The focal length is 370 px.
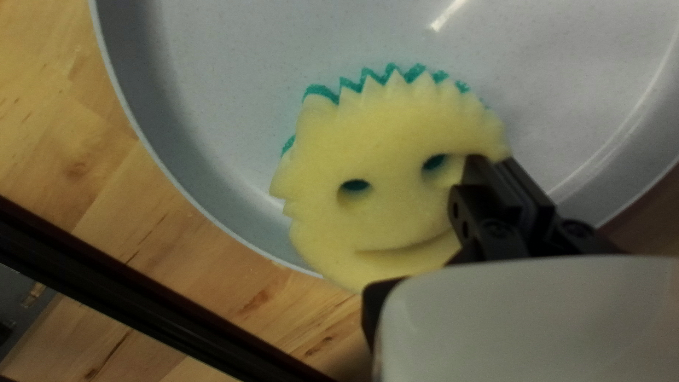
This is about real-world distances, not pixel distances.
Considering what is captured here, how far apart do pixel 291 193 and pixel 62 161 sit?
12.6 cm

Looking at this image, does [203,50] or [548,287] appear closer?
[548,287]

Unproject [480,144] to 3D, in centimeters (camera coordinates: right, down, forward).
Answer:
(5.5, -1.7, 14.2)

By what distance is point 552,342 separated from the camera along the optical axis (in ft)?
0.206

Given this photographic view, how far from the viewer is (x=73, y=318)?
0.794 feet

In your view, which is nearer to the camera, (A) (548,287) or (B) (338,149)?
(A) (548,287)

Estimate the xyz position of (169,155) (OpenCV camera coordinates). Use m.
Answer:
(-0.073, -0.015, 0.165)

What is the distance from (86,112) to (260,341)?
0.572 feet

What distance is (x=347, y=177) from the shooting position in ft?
0.488

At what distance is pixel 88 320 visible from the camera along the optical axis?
243 mm

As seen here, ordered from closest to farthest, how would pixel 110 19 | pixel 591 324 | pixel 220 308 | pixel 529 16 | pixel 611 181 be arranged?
pixel 591 324, pixel 110 19, pixel 529 16, pixel 611 181, pixel 220 308

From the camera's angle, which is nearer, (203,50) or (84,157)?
(203,50)

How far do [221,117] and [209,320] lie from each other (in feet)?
0.460

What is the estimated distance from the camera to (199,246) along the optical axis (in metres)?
0.216

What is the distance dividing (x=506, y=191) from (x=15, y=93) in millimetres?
211

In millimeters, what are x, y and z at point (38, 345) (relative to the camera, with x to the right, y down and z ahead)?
(-202, 106, 254)

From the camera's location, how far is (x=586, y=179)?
192 millimetres

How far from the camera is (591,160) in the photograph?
7.50 inches

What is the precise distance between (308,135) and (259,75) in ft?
0.155

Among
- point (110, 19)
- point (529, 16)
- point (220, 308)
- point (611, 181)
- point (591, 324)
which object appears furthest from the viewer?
point (220, 308)

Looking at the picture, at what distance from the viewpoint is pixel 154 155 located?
15.9 centimetres

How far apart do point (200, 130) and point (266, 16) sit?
0.060 metres

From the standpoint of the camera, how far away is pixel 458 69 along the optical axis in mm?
167
